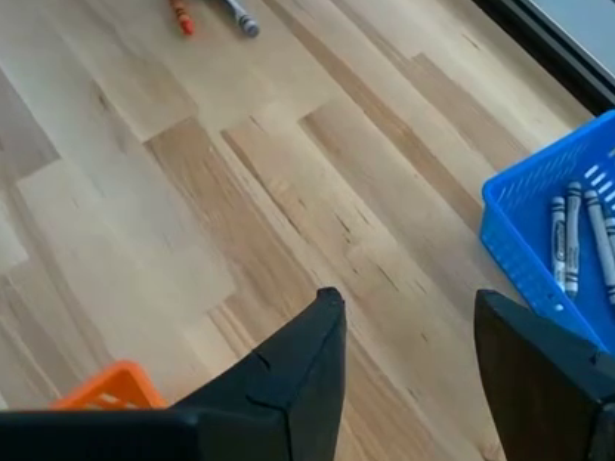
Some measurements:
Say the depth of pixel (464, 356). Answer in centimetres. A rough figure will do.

27

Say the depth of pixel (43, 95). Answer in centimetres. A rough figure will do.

34

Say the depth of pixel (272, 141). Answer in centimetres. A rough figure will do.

33

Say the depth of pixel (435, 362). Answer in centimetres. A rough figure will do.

27

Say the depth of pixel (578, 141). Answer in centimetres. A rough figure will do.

26

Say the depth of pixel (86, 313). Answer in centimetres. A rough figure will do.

29

